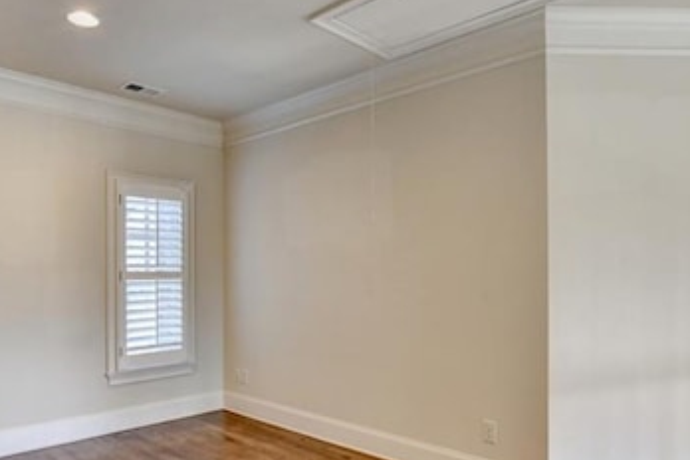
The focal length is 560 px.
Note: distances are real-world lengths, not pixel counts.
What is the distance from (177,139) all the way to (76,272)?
57.6 inches

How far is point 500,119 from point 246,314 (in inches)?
113

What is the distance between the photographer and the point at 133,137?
4811 millimetres

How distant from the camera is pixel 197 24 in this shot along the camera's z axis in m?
3.28

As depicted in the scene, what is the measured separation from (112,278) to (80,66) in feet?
5.30

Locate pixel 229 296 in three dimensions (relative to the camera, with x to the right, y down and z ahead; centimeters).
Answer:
(-109, 64, 525)

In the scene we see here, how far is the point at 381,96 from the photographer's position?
399 cm

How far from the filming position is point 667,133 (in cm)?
304

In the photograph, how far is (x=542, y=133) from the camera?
10.2ft

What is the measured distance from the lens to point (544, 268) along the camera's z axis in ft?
9.98

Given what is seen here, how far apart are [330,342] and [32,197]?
2.44m

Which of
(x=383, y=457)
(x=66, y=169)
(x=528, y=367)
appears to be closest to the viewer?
(x=528, y=367)

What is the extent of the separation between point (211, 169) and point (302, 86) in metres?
1.46

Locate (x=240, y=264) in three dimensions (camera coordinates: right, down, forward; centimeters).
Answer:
(-96, 34, 515)

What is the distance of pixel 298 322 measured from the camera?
14.8ft

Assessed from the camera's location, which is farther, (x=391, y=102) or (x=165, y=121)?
(x=165, y=121)

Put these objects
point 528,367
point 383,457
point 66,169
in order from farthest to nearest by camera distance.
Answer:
1. point 66,169
2. point 383,457
3. point 528,367

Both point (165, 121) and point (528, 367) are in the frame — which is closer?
point (528, 367)

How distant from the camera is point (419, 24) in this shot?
3231 mm

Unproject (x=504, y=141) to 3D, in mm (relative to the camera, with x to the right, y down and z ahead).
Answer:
(930, -500, 3279)

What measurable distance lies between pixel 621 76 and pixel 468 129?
864 millimetres

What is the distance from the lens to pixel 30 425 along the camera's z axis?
4.03m

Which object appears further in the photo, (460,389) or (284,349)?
(284,349)
